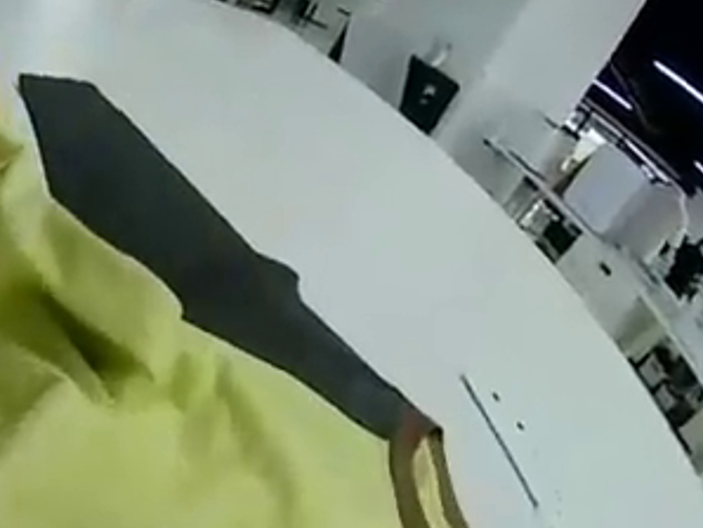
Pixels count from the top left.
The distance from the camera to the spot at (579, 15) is 103.9 in.
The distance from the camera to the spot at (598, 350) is 29.9 in.
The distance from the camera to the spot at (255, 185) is 18.2 in.
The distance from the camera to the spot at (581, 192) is 90.2 in.
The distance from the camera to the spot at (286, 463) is 8.7 in.
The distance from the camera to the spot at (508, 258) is 31.2 in.
